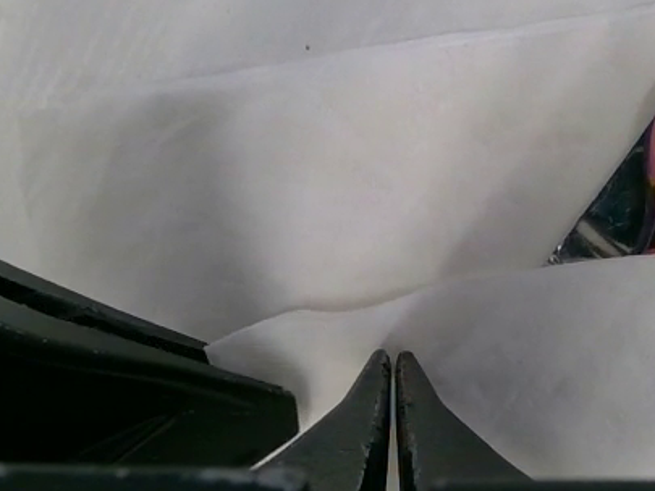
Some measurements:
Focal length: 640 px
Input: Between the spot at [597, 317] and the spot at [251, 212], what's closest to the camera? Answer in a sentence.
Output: Of the two, the spot at [597, 317] and the spot at [251, 212], the one nearest the camera is the spot at [597, 317].
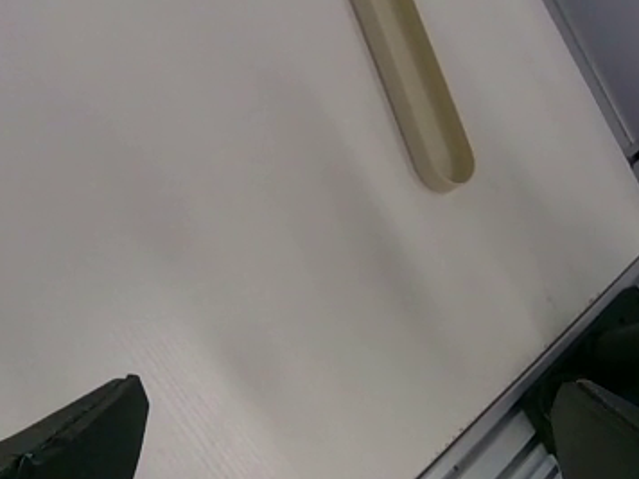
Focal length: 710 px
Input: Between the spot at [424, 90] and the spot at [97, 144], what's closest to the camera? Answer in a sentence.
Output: Of the two, the spot at [424, 90] and the spot at [97, 144], the one nearest the camera is the spot at [97, 144].
